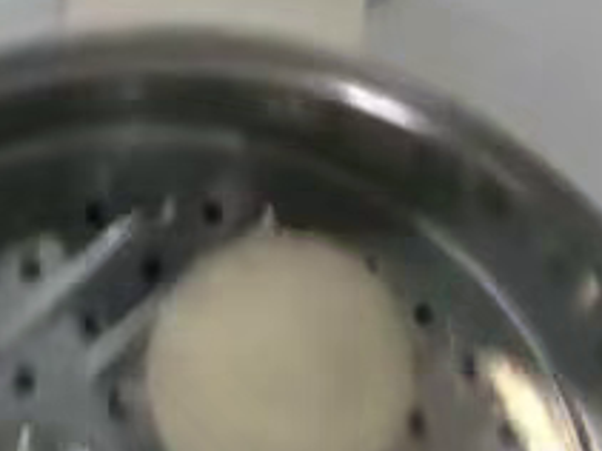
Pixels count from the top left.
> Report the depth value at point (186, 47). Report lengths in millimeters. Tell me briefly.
In this image, the depth of point (186, 47) is roughly 228 mm.
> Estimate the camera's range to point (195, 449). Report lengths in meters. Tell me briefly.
The z-distance from the camera to point (195, 449) is 0.260 m.
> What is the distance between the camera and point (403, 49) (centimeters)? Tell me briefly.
From where the picture was taken, point (403, 49) is about 47.4 cm away.
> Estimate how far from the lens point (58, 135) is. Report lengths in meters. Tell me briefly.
Seen from the camera, point (58, 135) lies at a depth of 0.263 m.
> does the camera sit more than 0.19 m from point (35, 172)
yes
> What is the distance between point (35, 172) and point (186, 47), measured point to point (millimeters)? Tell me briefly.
Point (35, 172) and point (186, 47) sit about 75 mm from each other.
